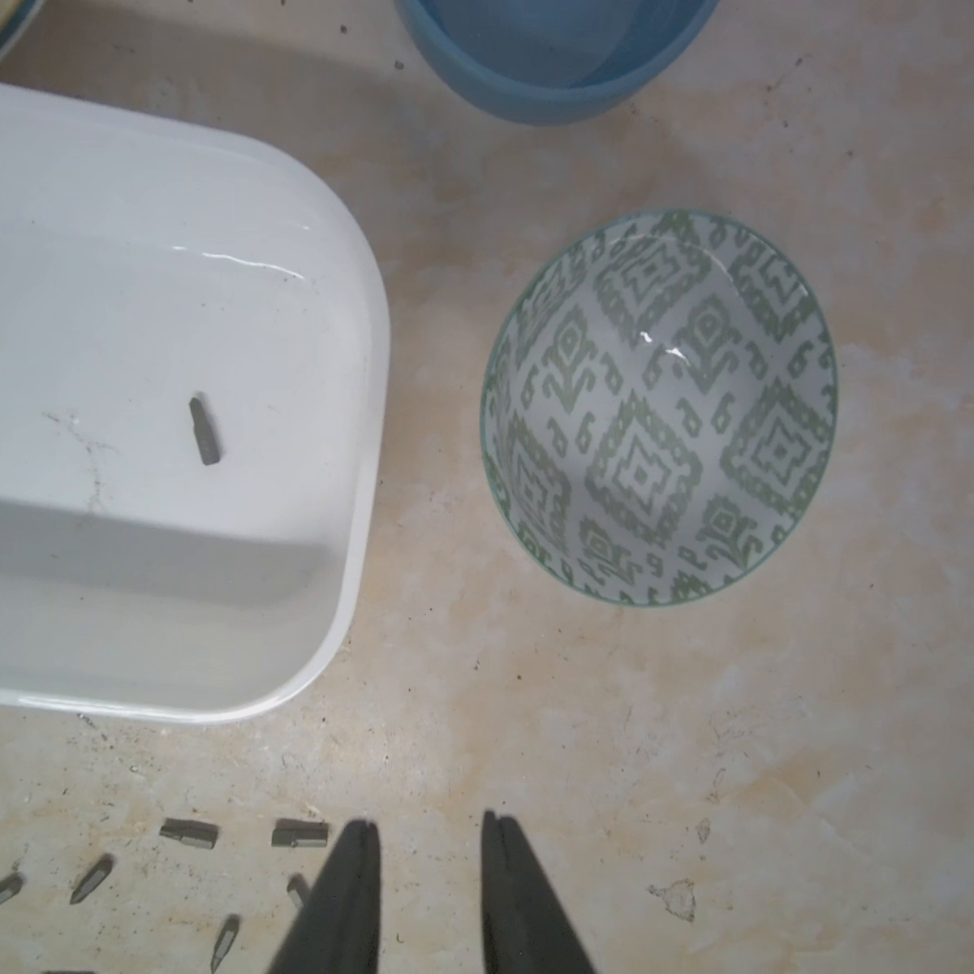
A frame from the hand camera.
The axial distance from the jaws to the patterned bowl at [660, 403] is 15.8 cm.
Aligning the claw with the patterned bowl in the gripper's frame takes 8.6 cm to the right and 2.4 cm up.
